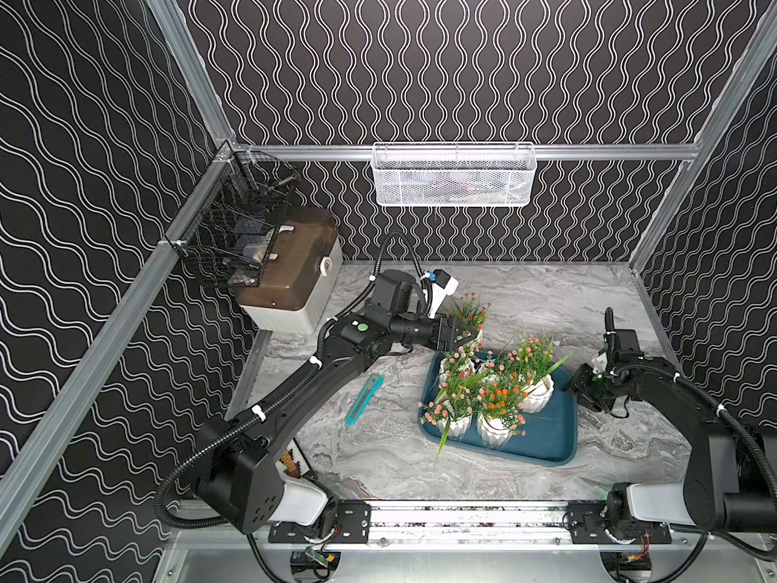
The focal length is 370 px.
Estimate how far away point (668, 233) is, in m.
1.105
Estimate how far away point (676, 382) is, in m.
0.580
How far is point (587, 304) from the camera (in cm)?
112.3
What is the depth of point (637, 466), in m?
0.834
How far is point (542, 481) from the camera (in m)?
0.815
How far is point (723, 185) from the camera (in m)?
0.885
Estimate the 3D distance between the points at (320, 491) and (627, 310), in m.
0.948
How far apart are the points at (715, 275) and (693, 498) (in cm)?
63.3
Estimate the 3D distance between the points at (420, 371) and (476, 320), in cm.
20.3
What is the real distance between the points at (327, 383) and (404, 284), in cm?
19.7
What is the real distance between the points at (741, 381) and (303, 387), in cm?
90.8
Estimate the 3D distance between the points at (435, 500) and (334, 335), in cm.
46.8
